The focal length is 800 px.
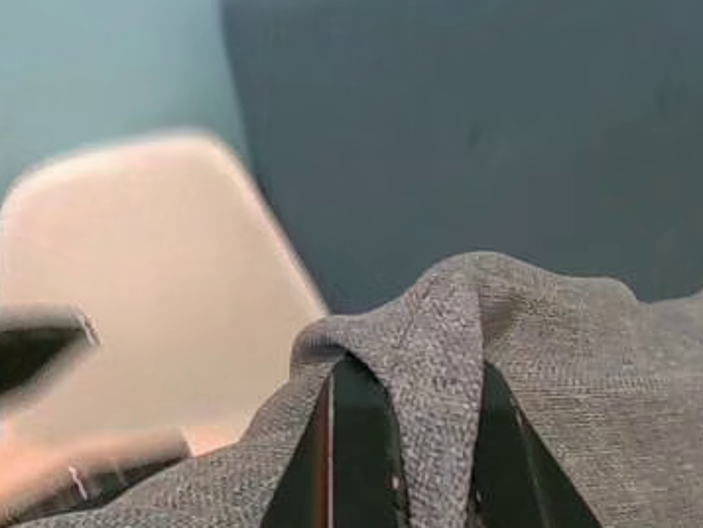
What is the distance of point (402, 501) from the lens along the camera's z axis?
75mm

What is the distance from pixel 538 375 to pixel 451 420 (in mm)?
41

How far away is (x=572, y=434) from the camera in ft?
0.381

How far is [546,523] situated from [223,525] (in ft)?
0.144

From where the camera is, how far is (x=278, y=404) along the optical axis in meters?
0.122

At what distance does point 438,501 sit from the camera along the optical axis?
77 mm

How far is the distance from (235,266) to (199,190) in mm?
81

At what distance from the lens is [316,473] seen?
0.078 metres

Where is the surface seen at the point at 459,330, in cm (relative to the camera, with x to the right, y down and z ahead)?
(1.4, 0.8, 10.1)

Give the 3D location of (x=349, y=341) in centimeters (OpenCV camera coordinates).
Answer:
(0.0, 1.0, 10.5)

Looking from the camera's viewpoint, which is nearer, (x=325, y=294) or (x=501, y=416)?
(x=501, y=416)

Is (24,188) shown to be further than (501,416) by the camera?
Yes

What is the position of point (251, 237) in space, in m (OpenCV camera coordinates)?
(-0.098, -0.026, 0.777)

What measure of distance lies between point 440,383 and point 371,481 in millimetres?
18

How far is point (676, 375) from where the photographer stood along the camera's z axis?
5.23 inches

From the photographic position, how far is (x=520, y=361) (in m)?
0.122

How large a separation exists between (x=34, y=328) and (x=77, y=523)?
0.652 feet

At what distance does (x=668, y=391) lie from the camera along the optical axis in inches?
5.05

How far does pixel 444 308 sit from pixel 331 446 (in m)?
0.032

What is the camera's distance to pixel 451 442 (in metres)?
0.082
